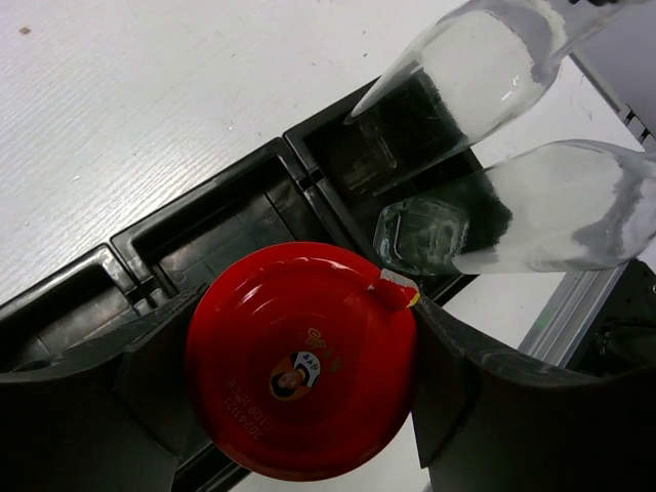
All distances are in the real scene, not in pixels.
How long would a straight line from the spot at column 493, row 277 to the spot at column 613, row 159 be?
23.1 cm

How far into the scene is the spot at column 62, row 321, counting from the camera?
27.8 cm

what depth is the spot at column 241, row 326 at
10.6 cm

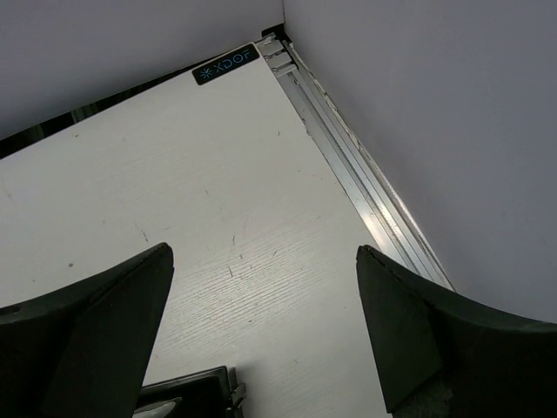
How long would a straight line from the spot at column 537, row 105 to the spot at column 459, row 183 be?
13.0 cm

How far into the scene is the spot at column 537, row 105, counting from the camera?
23.1 cm

what depth is the spot at column 492, row 70 at
25.1 cm

